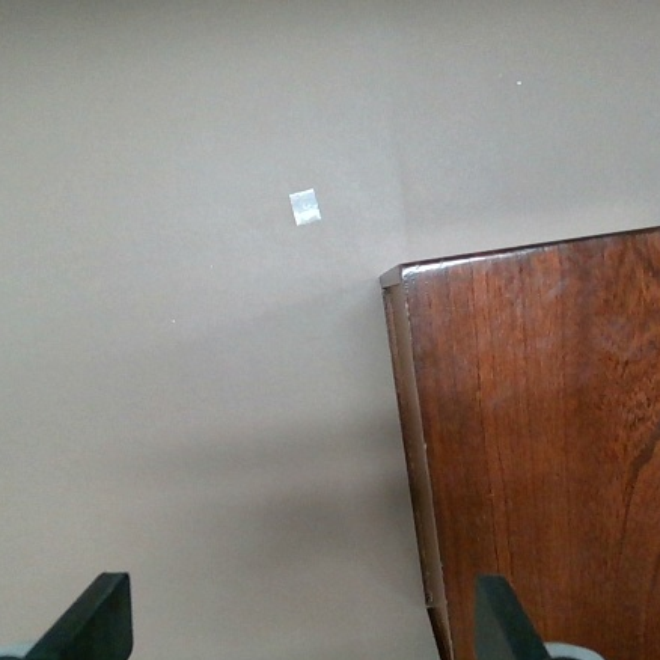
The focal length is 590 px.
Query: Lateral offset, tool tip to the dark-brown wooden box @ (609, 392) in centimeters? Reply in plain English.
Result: Estimate: 17.6 centimetres right.
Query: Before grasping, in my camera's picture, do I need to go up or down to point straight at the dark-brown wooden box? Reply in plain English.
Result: It's up.
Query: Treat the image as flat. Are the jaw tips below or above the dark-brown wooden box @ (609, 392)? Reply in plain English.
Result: In the image, the jaw tips are below the dark-brown wooden box @ (609, 392).
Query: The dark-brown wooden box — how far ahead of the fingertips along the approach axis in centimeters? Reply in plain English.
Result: 19.9 centimetres more.
